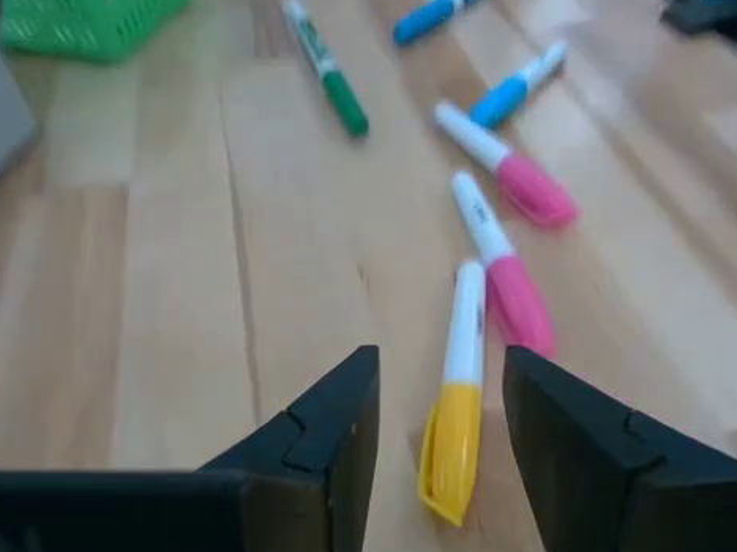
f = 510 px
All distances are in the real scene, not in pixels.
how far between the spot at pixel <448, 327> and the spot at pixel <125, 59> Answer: about 25.3 cm
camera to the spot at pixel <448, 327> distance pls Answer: about 17.3 cm
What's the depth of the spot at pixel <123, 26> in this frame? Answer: about 29.2 cm
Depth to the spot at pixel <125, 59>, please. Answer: about 30.1 cm
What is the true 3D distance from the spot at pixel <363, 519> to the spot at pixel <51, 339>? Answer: about 14.7 cm
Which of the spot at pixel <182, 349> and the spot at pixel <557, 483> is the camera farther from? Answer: the spot at pixel <182, 349>
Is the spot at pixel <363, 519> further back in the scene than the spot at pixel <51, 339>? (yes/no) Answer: no
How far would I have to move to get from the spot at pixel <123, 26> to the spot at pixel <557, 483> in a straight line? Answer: about 32.0 cm
